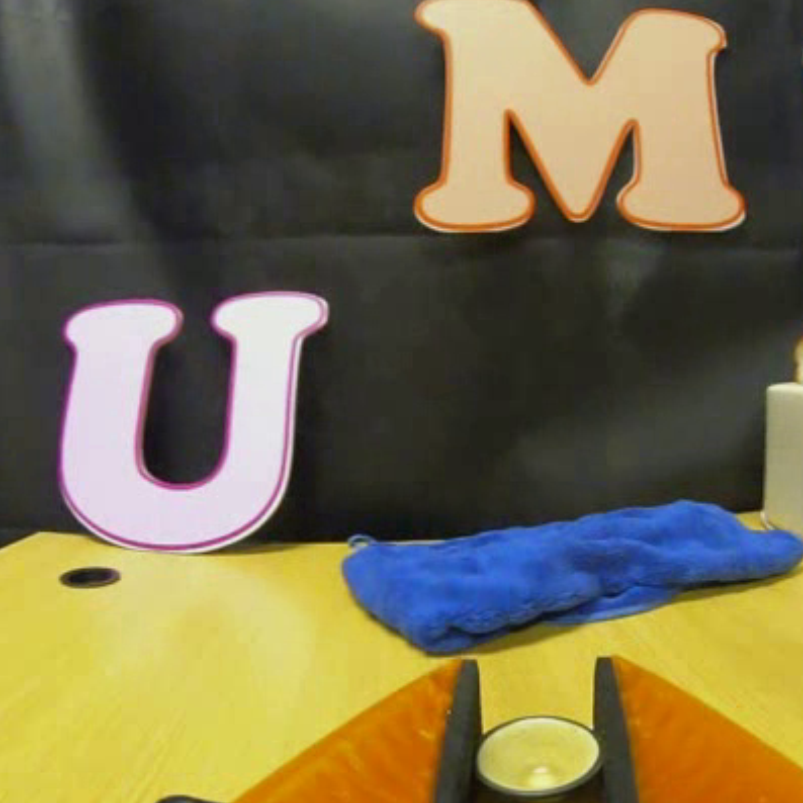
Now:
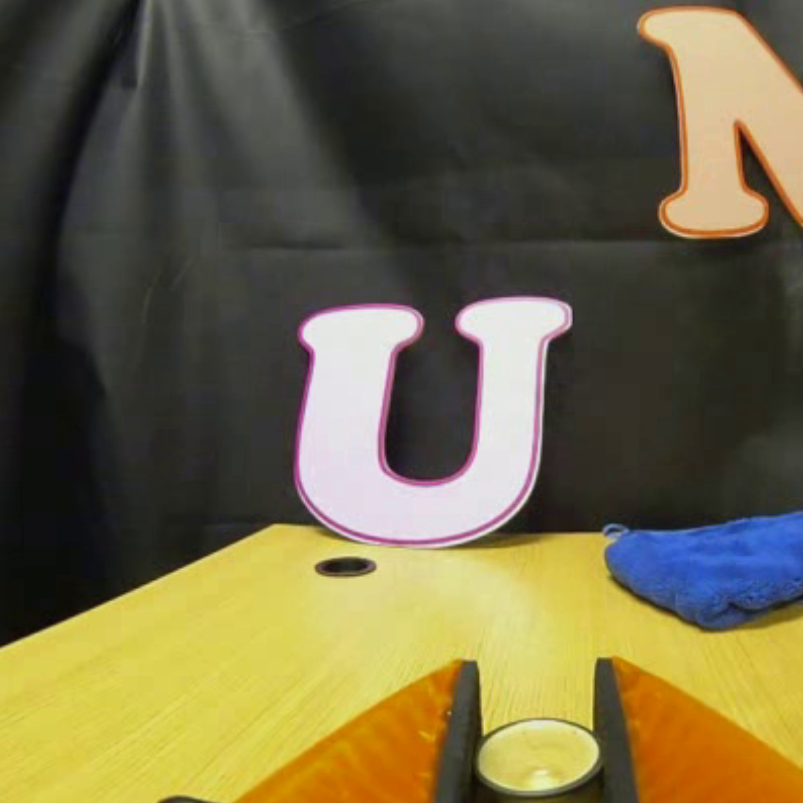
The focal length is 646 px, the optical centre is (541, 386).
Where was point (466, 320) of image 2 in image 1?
[222, 317]
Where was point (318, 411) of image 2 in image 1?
[80, 411]
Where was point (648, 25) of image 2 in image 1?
[428, 11]
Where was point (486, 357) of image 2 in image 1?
[239, 355]
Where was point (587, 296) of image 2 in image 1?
[344, 292]
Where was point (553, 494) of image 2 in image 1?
[312, 499]
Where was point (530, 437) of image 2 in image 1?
[282, 440]
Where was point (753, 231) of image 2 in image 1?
[516, 225]
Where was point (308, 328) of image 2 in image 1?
[72, 326]
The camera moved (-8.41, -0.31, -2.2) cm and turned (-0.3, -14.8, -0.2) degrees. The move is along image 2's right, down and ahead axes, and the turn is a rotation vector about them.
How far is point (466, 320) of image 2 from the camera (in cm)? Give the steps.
Match in image 1: (222, 317)
Lens distortion: too large to triangulate
Estimated depth ≈ 67.8 cm
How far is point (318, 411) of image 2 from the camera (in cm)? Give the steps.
Match in image 1: (80, 411)
Lens distortion: too large to triangulate
Estimated depth ≈ 66.1 cm
